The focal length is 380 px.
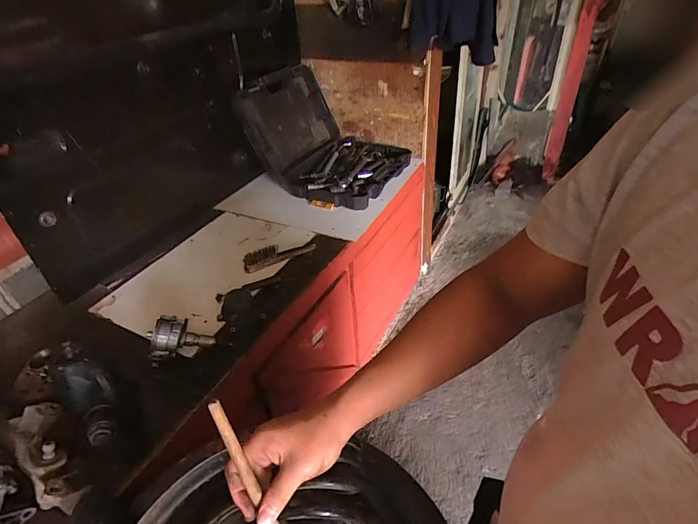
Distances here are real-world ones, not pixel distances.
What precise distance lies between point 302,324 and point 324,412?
644 millimetres

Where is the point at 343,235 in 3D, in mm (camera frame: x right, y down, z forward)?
(-17, -80, 1161)

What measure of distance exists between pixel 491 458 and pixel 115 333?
1210 millimetres

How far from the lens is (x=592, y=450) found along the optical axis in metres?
0.23

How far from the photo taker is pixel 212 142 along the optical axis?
1208 mm

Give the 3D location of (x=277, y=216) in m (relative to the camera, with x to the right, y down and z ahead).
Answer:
(-0.237, -0.150, 1.272)

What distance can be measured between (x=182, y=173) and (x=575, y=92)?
214.7 centimetres

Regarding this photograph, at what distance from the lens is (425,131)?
58.22 inches

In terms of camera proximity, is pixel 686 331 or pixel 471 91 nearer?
pixel 686 331

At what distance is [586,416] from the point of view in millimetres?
245

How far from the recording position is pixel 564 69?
6.752 feet

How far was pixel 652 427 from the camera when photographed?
19.8 cm

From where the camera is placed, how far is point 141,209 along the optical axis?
4.015 feet

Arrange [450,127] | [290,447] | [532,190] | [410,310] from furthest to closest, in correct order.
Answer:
[532,190] → [450,127] → [410,310] → [290,447]

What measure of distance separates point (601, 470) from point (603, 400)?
0.04m

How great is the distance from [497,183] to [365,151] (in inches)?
53.22

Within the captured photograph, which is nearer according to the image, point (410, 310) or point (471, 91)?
point (410, 310)

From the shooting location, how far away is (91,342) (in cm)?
100.8

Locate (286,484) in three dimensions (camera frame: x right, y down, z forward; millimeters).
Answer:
(-56, 201, 348)

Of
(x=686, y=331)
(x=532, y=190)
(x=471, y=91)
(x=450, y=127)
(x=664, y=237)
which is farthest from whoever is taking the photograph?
(x=532, y=190)

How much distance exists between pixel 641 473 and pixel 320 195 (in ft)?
3.76

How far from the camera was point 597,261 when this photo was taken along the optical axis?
276 millimetres

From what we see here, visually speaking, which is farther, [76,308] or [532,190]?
[532,190]
